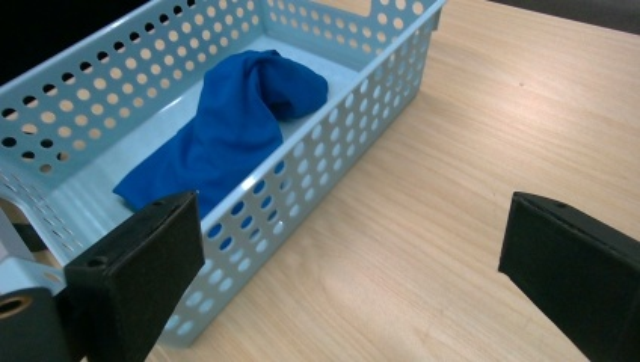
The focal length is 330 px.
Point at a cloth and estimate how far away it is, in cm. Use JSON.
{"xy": [263, 89], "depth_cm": 25.3}
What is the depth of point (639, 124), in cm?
23.9
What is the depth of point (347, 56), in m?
0.314
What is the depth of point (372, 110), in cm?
22.3
